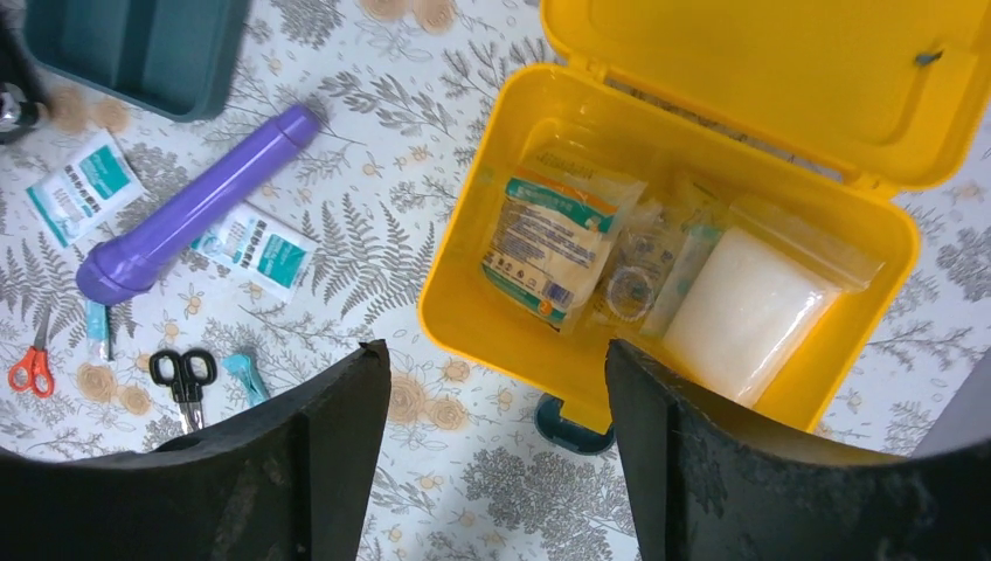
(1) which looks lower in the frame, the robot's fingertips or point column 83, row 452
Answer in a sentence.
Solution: In the frame, point column 83, row 452 appears lower than the robot's fingertips.
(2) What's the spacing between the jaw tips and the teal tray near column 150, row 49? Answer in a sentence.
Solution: From the fingertips, the distance to the teal tray comes to 423 millimetres.
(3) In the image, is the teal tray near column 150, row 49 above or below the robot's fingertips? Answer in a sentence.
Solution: In the image, the teal tray near column 150, row 49 is above the robot's fingertips.
